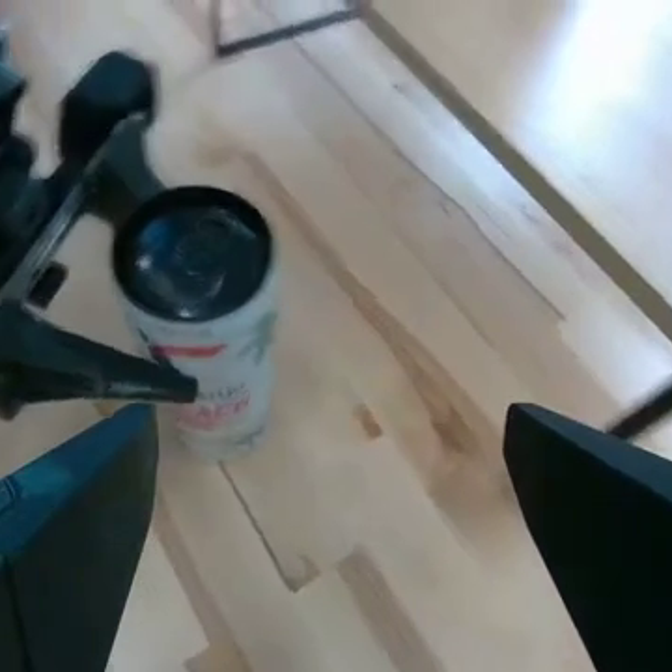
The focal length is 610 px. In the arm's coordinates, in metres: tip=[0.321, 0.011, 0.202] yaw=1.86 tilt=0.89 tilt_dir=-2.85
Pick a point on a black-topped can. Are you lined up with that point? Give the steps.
Black-topped can: at (195, 245)
Going straight down, the gripper lands at: (311, 598)
Offset right in the picture ≈ -0.044 m
Offset up in the picture ≈ 0.097 m
Picture right, in the arm's axes = (cos(yaw), sin(yaw)) = (cos(1.86), sin(1.86)) = (-0.285, 0.958)
Picture up, in the arm's axes = (-sin(yaw), cos(yaw)) = (-0.958, -0.285)
Move = offset right × picture right + offset up × picture up = -0.044 × (-0.285, 0.958) + 0.097 × (-0.958, -0.285) = (-0.080, -0.070) m
Goal = tip + move = (0.321, 0.011) + (-0.080, -0.070) = (0.241, -0.059) m
Length of the move = √((-0.080)² + (-0.070)²) = 0.106 m
Lined up (within 0.02 m)? 0.106 ≥ 0.02, so no
